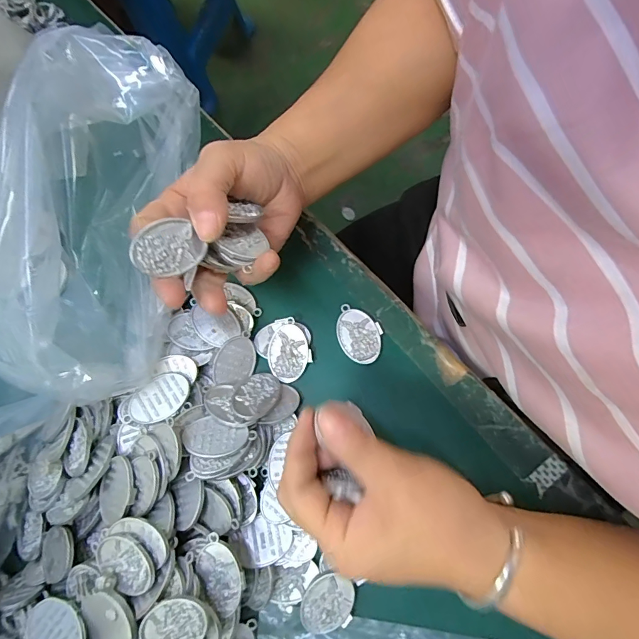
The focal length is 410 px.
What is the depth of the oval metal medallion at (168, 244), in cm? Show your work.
Edges: (129, 249), (207, 249)
Real size ≈ 4.2 cm
Size in pixels = 207 - 129 = 78 px
Depth = focal length × real size / size in pixels = 410 × 4.2 / 78 = 22.1 cm
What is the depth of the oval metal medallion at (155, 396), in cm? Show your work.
Edges: (130, 420), (188, 380)
Real size ≈ 4.9 cm
Size in pixels = √((188 - 130)² + (420 - 380)²) = 70 px
Depth = focal length × real size / size in pixels = 410 × 4.9 / 70 = 28.7 cm
